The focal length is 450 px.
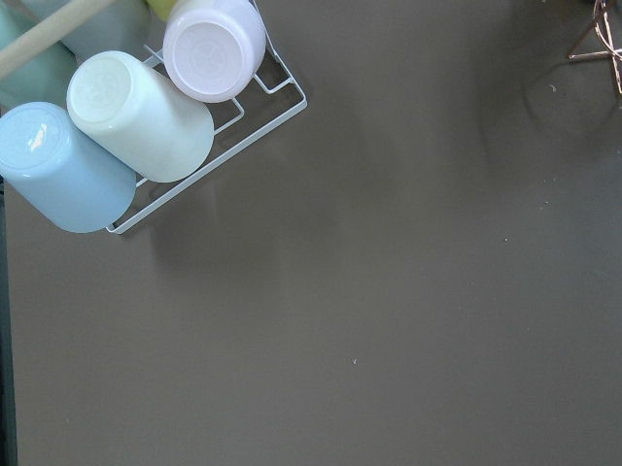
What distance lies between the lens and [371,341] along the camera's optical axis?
0.403 m

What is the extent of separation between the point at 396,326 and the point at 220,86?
0.814 ft

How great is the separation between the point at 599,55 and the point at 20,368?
0.617 metres

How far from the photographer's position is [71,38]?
0.344 meters

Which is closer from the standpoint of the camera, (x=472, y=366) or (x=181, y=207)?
(x=472, y=366)

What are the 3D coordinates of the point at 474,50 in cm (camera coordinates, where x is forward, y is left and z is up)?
(42.2, -15.2, 17.3)

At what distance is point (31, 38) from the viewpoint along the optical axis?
0.923 feet

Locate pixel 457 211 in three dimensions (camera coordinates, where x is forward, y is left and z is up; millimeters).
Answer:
(407, -131, 22)

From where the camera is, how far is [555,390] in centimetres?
38.1

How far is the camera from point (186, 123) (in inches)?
12.43

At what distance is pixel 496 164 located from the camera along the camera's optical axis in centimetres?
40.8

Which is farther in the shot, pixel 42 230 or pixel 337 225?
pixel 42 230

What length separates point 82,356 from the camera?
43.2 cm

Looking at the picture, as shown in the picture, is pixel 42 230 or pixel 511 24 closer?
pixel 511 24

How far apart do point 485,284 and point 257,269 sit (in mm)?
206

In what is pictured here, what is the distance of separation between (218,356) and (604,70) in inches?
17.23

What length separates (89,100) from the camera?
27.9cm

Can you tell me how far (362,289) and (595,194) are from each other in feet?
0.724

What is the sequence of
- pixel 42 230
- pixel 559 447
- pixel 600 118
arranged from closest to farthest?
pixel 559 447 → pixel 600 118 → pixel 42 230

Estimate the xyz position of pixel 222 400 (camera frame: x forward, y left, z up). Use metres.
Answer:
(0.412, 0.082, -0.151)

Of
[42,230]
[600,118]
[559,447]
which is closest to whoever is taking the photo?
[559,447]

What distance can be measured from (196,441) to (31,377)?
0.175 meters

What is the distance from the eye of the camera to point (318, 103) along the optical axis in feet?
1.421
